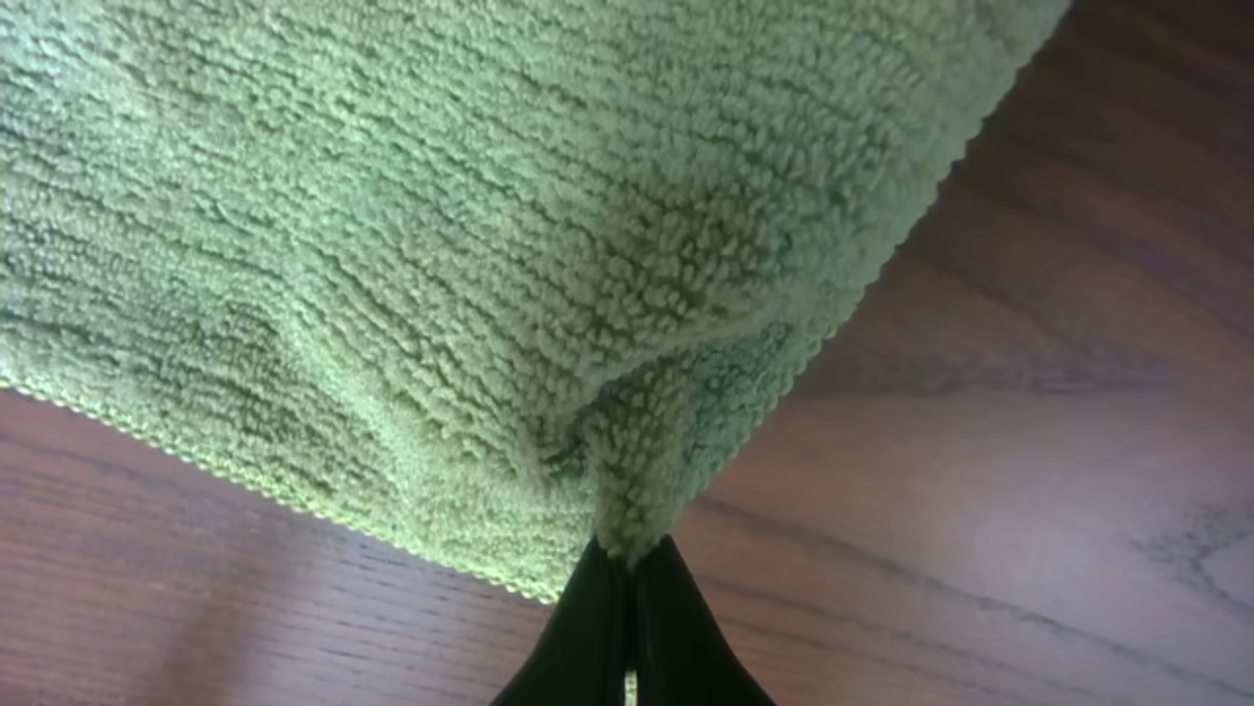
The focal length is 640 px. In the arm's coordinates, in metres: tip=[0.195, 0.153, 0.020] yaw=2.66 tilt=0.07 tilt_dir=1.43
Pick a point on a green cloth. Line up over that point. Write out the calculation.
Green cloth: at (445, 252)
Where the gripper would land: (617, 438)
Gap right in the picture ≈ -0.028 m
Gap up in the picture ≈ 0.042 m
Picture right, in the arm's axes = (cos(yaw), sin(yaw)) = (cos(2.66), sin(2.66)) = (-0.886, 0.463)
Picture up, in the arm's axes = (-sin(yaw), cos(yaw)) = (-0.463, -0.886)
Move = gap right · picture right + gap up · picture up = -0.028 · (-0.886, 0.463) + 0.042 · (-0.463, -0.886) = (0.005, -0.050) m
Goal = tip + move = (0.195, 0.153) + (0.005, -0.050) = (0.200, 0.103) m
Distance to move = √(0.005² + (-0.050)²) = 0.050 m
Lined up to begin with (within 0.02 m)? 0.050 ≥ 0.02, so no
